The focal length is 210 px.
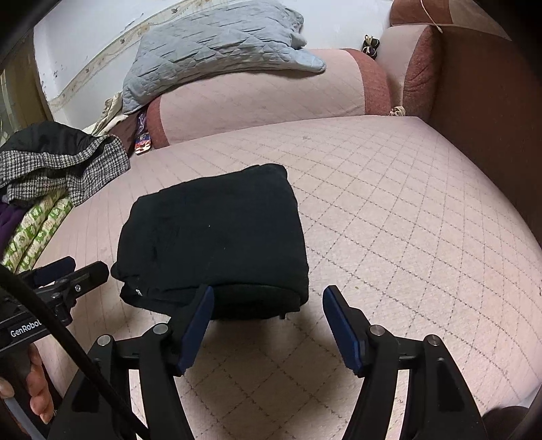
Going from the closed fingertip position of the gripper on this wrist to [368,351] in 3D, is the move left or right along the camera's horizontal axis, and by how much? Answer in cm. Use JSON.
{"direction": "right", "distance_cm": 3.8}

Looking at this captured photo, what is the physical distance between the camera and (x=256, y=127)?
513 mm

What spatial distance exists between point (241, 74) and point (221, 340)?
2.057ft

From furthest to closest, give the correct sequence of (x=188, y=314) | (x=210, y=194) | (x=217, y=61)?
(x=217, y=61)
(x=210, y=194)
(x=188, y=314)

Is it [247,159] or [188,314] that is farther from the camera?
[247,159]

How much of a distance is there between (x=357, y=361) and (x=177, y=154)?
0.554m

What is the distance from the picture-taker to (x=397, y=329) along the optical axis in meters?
0.128

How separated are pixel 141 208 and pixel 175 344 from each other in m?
0.200

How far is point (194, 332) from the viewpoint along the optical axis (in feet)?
0.265

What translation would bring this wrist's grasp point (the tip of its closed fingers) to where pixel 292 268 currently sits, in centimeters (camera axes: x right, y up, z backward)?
(1.7, 1.0, -2.0)

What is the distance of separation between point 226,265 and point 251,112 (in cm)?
52.0

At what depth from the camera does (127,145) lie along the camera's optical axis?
0.538m

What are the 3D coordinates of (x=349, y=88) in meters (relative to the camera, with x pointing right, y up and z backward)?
(0.226, 0.400, -0.444)

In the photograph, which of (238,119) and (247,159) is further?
(238,119)

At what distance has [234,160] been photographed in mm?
374

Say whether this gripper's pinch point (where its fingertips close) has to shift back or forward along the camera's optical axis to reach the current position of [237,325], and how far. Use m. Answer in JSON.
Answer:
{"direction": "forward", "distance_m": 0.035}

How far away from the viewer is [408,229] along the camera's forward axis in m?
0.195

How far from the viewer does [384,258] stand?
179 mm

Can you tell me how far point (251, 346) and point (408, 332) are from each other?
5.00 inches

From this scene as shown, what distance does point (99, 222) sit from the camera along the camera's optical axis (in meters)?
0.335

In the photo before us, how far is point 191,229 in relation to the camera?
182mm

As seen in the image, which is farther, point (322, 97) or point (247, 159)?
point (322, 97)

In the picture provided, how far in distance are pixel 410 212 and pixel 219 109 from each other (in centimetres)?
55.1

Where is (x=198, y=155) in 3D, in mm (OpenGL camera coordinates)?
(-158, 176, -434)

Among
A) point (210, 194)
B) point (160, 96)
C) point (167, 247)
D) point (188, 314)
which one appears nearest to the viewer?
point (188, 314)

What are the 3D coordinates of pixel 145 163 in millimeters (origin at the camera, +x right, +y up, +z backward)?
(-353, 198, -500)

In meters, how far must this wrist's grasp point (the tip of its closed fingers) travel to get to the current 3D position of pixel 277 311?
0.033
